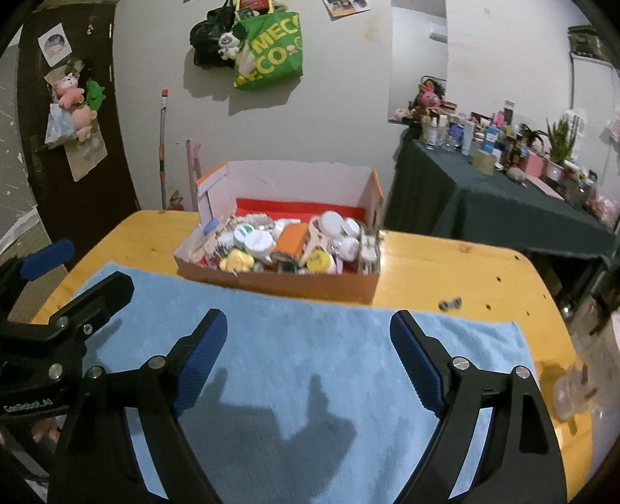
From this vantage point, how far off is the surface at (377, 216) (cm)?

31.5 cm

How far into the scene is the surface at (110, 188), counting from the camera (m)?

1.199 m

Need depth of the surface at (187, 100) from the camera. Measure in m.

1.046 m

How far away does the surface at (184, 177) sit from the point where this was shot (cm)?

134.9 cm

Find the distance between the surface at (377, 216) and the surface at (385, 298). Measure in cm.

11.1 cm

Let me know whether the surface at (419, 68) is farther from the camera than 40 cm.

Yes

